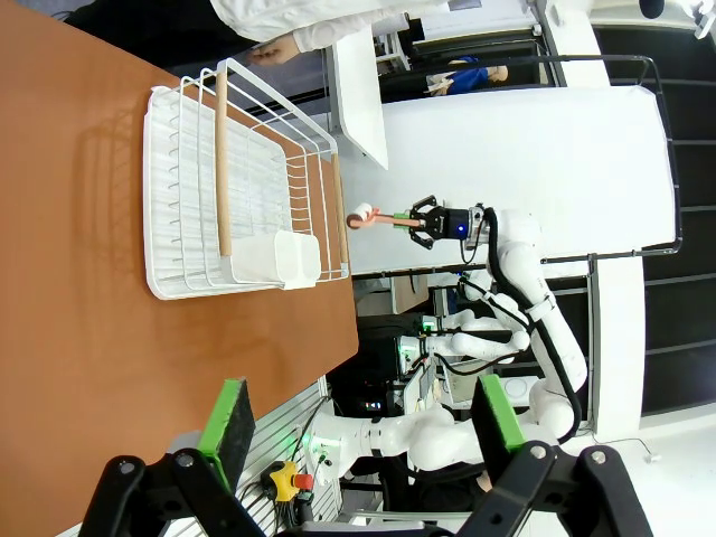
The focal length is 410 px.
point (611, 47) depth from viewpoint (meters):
2.740
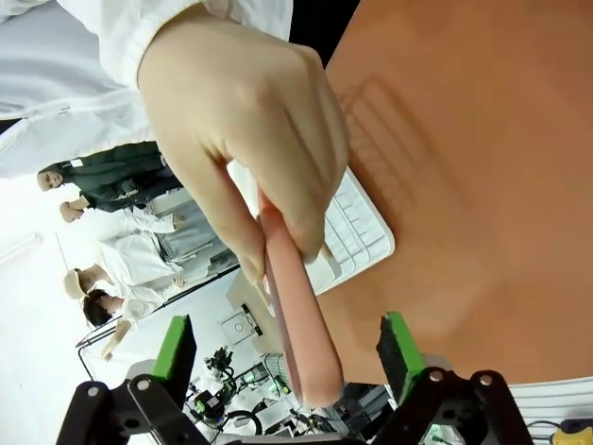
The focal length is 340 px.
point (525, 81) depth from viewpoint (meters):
0.273
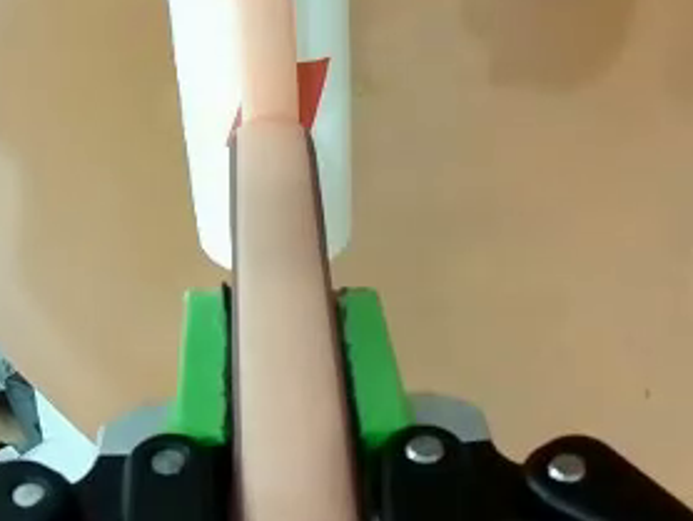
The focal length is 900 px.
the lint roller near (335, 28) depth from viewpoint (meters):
0.185
